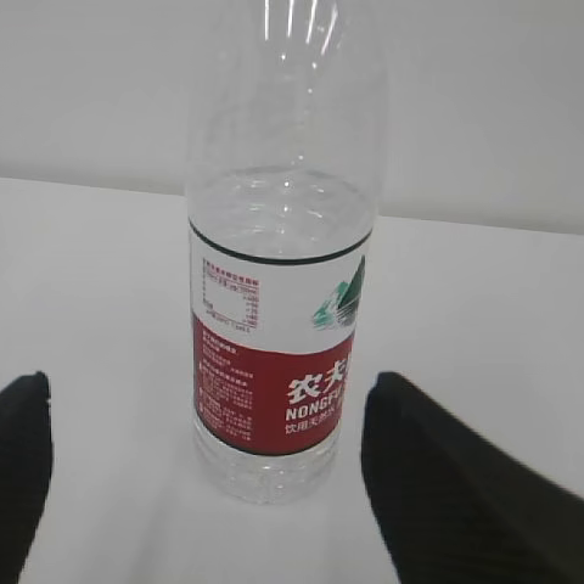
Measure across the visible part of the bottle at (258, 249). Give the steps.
Physical span ≈ 5.5 cm
Edge pixels: (191, 248), (365, 253)
Span in pixels = √((365 - 191)² + (253 - 248)²) = 174 px
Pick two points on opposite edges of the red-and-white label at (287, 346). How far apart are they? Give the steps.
Physical span ≈ 5.5 cm
Edge pixels: (194, 340), (349, 350)
Span in pixels = √((349 - 194)² + (350 - 340)²) = 155 px
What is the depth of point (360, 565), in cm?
22.9
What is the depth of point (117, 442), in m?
0.279
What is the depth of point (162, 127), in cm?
45.5
